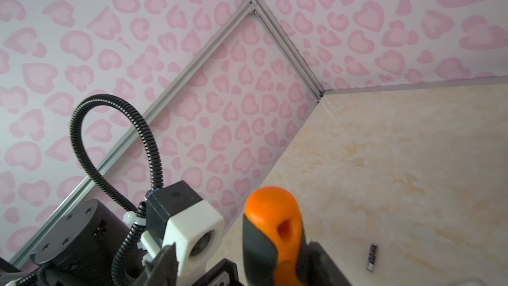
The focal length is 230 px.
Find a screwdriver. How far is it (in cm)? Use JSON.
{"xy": [274, 241], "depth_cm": 7.5}
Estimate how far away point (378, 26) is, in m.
0.541
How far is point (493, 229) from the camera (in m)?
0.304
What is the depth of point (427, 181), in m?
0.399
